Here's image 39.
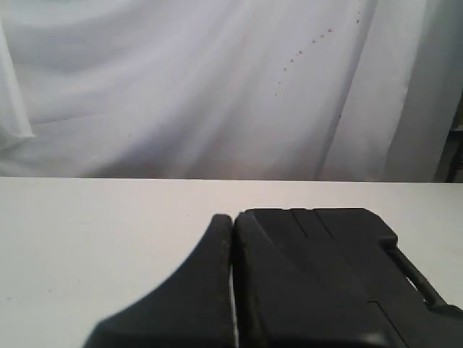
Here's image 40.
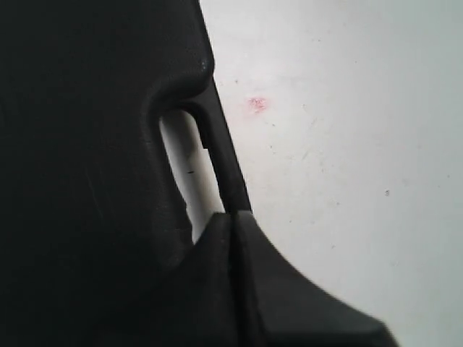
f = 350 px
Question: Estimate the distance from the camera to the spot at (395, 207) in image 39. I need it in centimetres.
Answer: Its depth is about 67.2 centimeters.

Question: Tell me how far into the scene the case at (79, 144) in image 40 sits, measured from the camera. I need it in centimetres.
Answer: Close to 16.1 centimeters.

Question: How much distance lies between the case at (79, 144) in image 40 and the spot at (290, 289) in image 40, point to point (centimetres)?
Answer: About 12.4 centimeters apart.

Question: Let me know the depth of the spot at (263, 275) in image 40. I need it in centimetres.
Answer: It's about 7.7 centimeters away.

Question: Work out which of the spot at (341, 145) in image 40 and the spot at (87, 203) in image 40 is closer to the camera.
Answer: The spot at (87, 203) in image 40 is closest.

